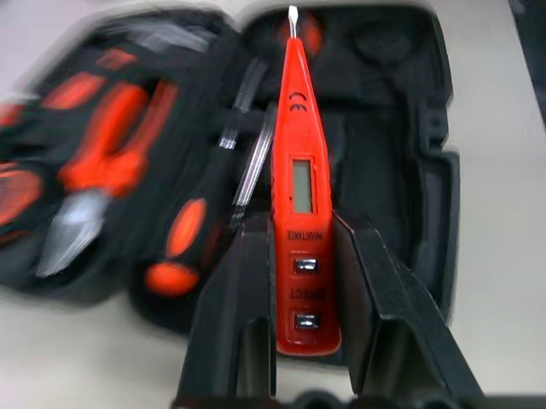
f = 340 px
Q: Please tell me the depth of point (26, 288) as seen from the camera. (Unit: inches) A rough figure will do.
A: 6 inches
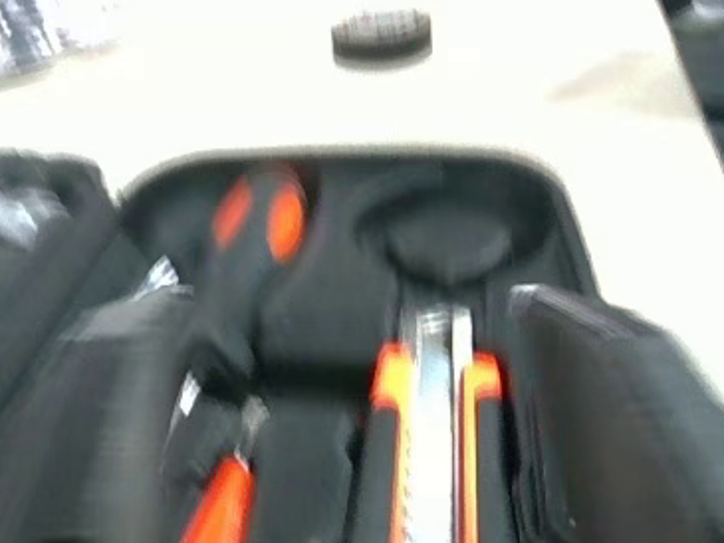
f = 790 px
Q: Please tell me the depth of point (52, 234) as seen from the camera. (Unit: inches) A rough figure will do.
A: 9 inches
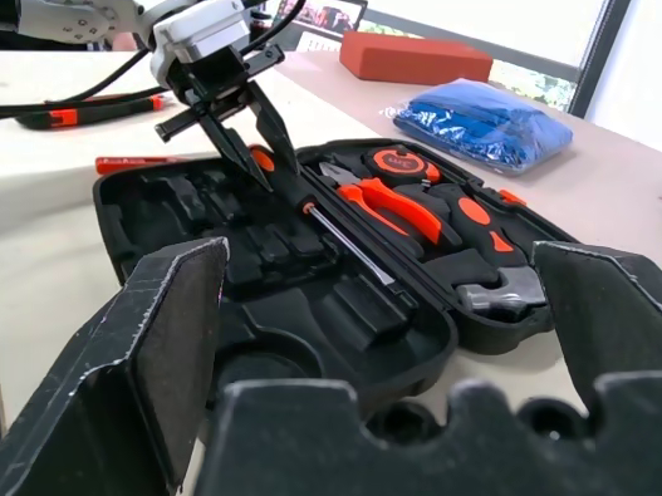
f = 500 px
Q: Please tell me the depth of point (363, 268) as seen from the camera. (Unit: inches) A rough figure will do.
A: 12 inches
